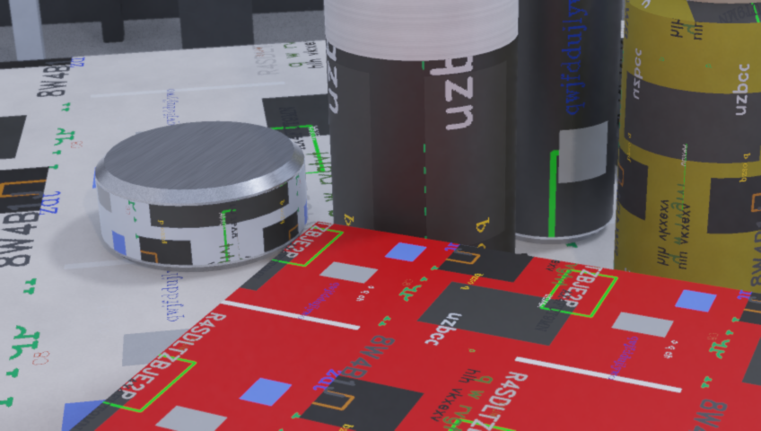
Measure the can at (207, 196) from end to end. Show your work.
Actual size ≈ 8.3 cm
Endpoints: (98, 204), (306, 189)
Size in pixels = √((306 - 98)² + (204 - 189)²) = 209 px
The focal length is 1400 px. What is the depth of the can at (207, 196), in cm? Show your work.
Distance = focal length × actual size / size in pixels = 1400 × 8.3 / 209 = 55.6 cm
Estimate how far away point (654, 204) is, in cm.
45.4
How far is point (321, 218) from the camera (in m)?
0.59
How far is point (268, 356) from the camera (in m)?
0.35
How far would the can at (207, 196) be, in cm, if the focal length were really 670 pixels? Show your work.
Distance = focal length × actual size / size in pixels = 670 × 8.3 / 209 = 26.6 cm
